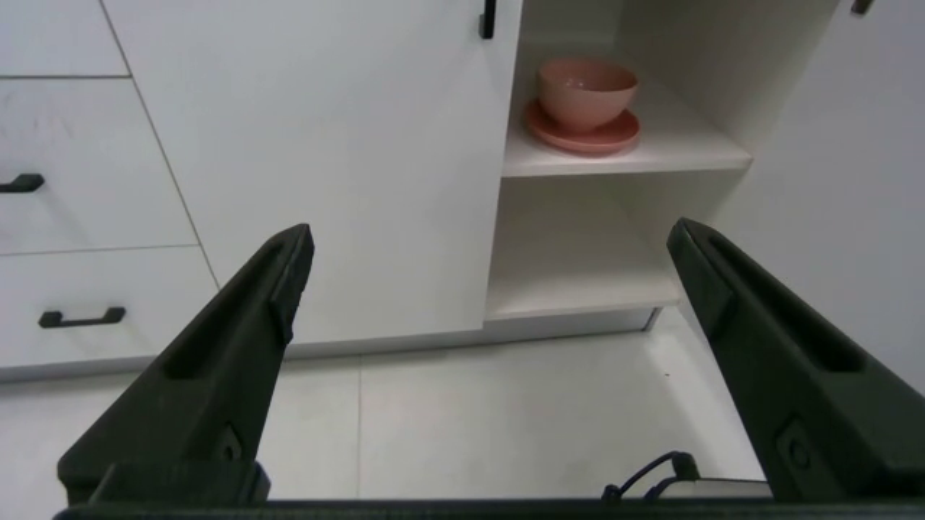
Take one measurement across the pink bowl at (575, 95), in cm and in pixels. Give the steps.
True size ~ 12.3 cm
Endpoints: (539, 95), (632, 95)
Size in pixels = 632 - 539 = 93 px
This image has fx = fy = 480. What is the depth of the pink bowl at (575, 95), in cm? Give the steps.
Distance = focal length * true size / size in pixels = 480 * 12.3 / 93 = 63.5 cm
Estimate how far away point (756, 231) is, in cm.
67.8
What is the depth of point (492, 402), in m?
0.806
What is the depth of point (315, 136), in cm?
52.7
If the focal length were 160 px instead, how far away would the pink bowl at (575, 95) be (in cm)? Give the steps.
Distance = focal length * true size / size in pixels = 160 * 12.3 / 93 = 21.2 cm
